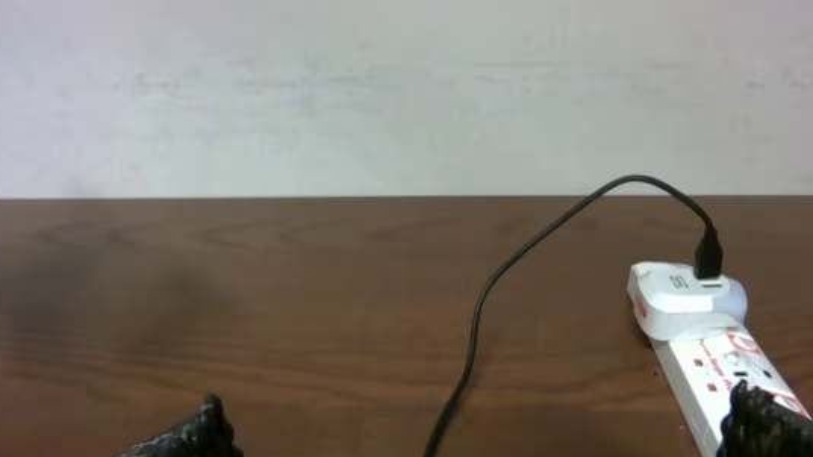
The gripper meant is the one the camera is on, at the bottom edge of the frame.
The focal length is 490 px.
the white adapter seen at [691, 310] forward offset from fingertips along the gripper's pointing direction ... 0.207 m.
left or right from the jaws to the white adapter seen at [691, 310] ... Right.
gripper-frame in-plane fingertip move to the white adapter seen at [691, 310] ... 0.142 m right; 0.085 m down.
